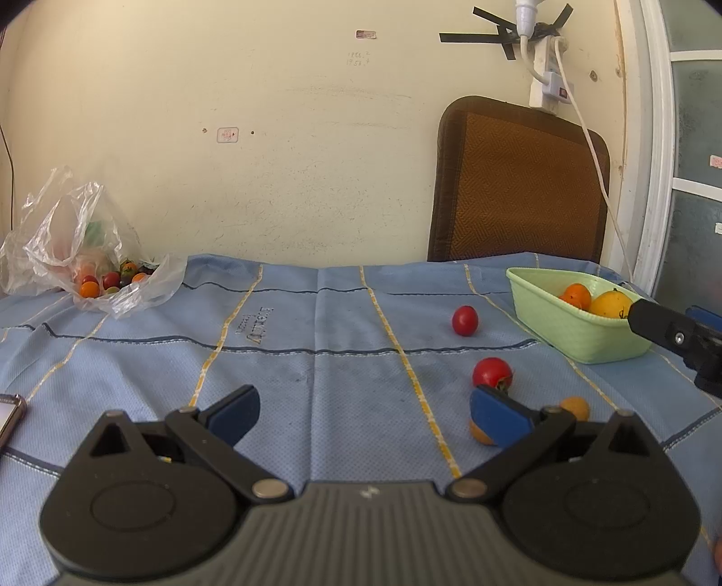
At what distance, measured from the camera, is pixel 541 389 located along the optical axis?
0.773ft

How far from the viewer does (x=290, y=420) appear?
0.646ft

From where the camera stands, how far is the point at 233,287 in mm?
412

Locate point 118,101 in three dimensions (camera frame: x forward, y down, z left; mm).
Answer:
(354, -346, 415)

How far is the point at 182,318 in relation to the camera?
0.306m

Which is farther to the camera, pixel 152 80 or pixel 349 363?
pixel 152 80

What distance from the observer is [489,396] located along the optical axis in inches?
4.60

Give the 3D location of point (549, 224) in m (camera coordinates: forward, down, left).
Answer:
(0.528, -0.155, -0.322)

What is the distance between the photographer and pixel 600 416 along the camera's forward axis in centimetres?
20.2

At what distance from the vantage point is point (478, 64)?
42.1 centimetres

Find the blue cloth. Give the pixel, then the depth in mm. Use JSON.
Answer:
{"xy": [316, 369], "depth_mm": 250}

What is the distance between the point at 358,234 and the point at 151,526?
500mm

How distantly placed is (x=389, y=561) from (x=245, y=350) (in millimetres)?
250

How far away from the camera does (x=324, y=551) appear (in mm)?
43

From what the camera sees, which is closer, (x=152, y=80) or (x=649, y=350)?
(x=649, y=350)

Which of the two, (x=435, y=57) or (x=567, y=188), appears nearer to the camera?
(x=435, y=57)

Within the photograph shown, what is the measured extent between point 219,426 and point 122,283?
43.1 cm

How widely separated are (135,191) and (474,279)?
56.2 centimetres
